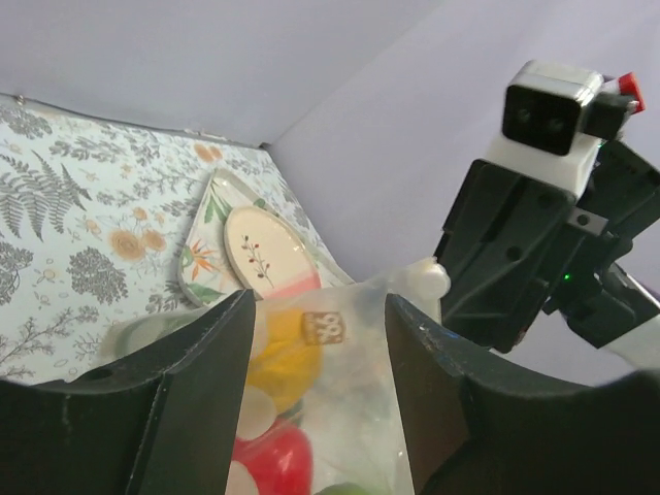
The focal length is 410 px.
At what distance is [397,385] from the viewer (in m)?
0.12

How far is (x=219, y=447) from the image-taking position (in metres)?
0.10

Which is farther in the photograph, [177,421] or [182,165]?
[182,165]

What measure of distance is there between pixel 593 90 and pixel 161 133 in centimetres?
57.4

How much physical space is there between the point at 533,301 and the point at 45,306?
0.37 meters

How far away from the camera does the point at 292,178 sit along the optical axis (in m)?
0.96

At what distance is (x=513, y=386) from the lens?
0.211 feet

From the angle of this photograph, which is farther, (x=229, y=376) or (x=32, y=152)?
(x=32, y=152)

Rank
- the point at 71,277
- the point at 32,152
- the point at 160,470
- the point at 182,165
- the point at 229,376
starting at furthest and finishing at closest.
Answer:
1. the point at 182,165
2. the point at 32,152
3. the point at 71,277
4. the point at 229,376
5. the point at 160,470

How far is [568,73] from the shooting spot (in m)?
0.21

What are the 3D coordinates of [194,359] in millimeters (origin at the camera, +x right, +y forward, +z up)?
(-26, 83, -22)

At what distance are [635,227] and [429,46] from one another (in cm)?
67.4

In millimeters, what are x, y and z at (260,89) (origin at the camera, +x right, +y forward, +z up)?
(-111, 729, 293)

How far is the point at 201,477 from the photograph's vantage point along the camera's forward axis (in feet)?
0.28

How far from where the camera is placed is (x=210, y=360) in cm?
9.2

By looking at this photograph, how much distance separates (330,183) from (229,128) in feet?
0.84

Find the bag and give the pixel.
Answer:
(330, 381)

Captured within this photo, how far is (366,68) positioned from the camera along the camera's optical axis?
86.8 cm
